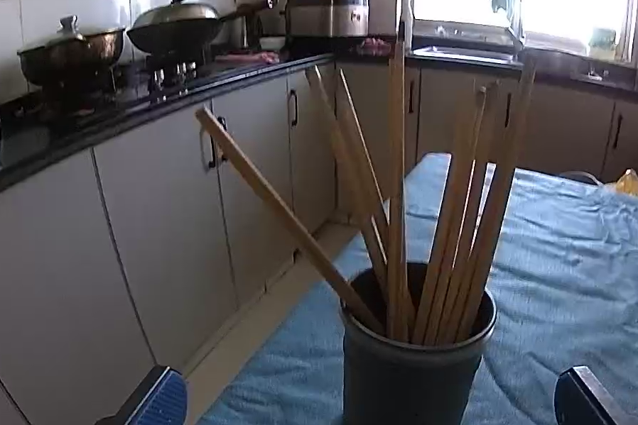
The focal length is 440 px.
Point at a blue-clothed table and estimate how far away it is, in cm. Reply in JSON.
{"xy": [624, 308], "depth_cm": 37.4}
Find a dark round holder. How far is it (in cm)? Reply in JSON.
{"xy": [412, 379], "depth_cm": 19.8}
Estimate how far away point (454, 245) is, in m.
0.239
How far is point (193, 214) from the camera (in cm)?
107.2
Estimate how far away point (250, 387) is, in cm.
28.5
